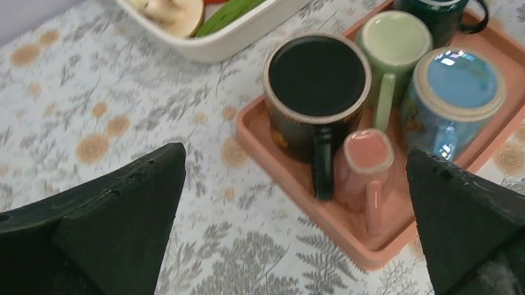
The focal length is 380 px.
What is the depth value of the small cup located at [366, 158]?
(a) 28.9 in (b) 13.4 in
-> b
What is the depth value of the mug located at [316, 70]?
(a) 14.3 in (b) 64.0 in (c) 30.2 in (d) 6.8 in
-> a
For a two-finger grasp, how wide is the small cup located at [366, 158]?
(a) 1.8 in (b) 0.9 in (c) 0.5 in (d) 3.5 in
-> a
